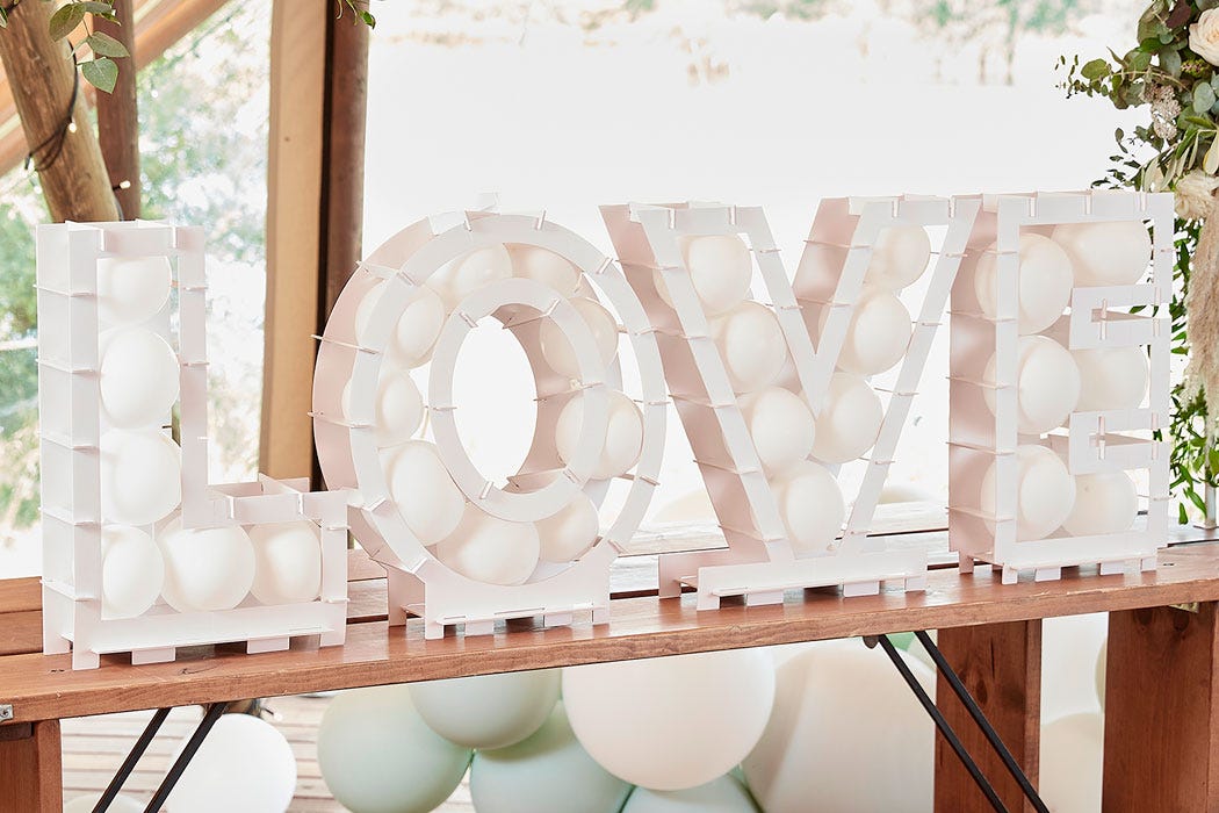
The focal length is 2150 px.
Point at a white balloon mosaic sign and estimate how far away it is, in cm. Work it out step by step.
Pixel: (611, 404)
Edge pixels: (48, 465), (1166, 353)
Apparent size = √((1166 - 48)² + (465 - 353)²) = 1124 px
Physical size ≈ 126.2 cm
Depth = focal length · physical size / apparent size = 2150 · 126.2 / 1124 = 241.4 cm
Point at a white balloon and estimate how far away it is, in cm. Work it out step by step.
Pixel: (671, 713)
Edge pixels: (574, 725), (771, 704)
Apparent size = √((771 - 574)² + (725 - 704)²) = 198 px
Physical size ≈ 28.2 cm
Depth = focal length · physical size / apparent size = 2150 · 28.2 / 198 = 306.2 cm
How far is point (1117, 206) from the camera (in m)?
2.566
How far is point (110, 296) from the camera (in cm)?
224.0
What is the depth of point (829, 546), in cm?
250.3
